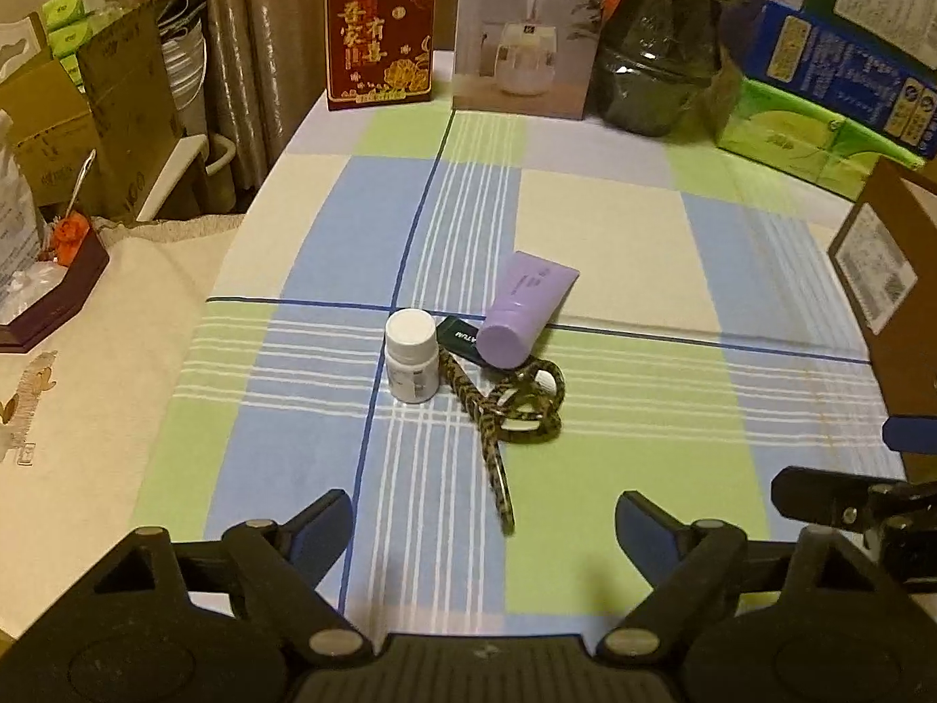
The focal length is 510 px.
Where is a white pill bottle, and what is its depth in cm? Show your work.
Pixel: (412, 365)
Edges: (385, 358), (440, 354)
Span in the image = √((440 − 385)² + (358 − 354)²) = 55 px
Real span ≈ 2.7 cm
Distance = focal length × real span / span in the image = 510 × 2.7 / 55 = 25.0 cm
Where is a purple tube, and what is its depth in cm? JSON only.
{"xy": [526, 310], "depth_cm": 26.1}
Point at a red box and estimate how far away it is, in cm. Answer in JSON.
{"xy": [381, 32], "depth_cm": 37.4}
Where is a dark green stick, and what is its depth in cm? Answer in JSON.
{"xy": [460, 339], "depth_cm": 29.0}
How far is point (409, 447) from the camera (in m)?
0.25
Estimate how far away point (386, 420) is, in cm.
25.9
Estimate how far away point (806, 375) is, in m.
0.30
